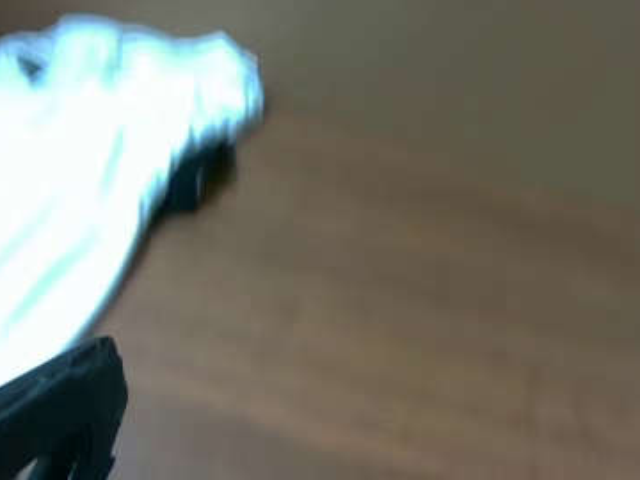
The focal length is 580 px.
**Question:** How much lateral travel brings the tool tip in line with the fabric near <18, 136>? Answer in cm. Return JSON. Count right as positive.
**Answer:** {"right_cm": -27.7}

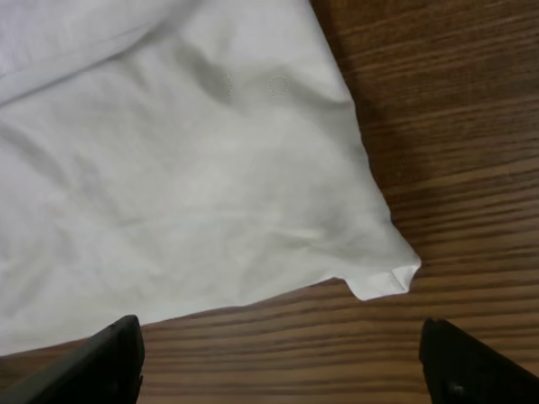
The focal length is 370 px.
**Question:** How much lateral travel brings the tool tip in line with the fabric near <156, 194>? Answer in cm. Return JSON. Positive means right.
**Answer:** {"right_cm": -6.4}

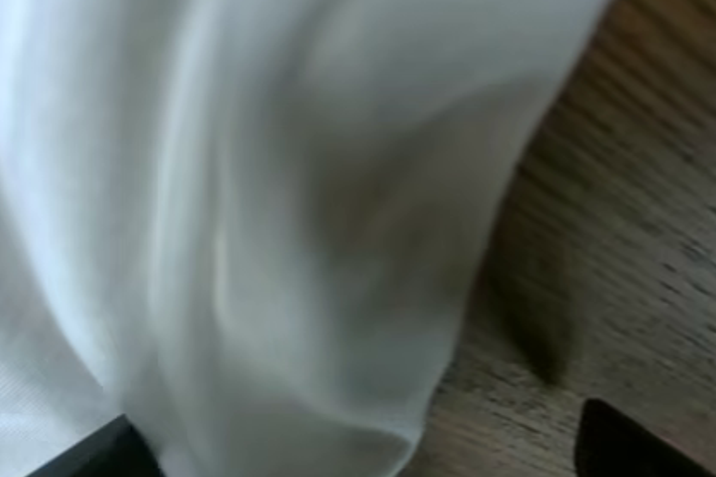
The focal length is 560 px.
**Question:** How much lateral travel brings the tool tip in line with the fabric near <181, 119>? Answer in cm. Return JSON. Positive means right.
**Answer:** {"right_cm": -2.5}

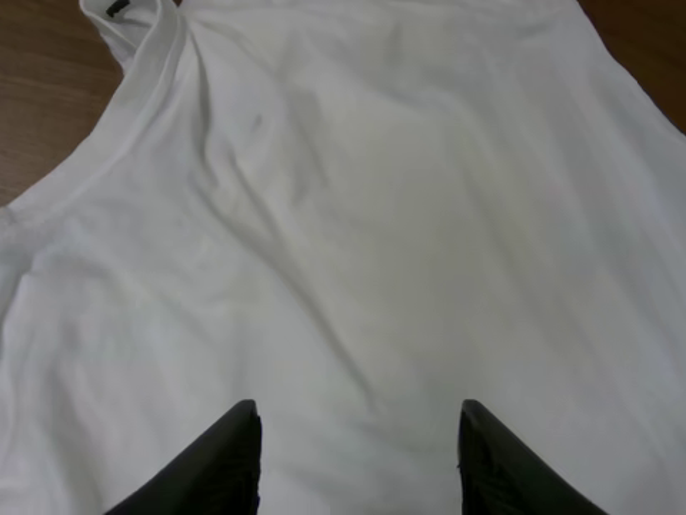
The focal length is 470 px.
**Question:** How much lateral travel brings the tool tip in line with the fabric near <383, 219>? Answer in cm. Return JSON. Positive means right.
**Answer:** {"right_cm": 1.2}

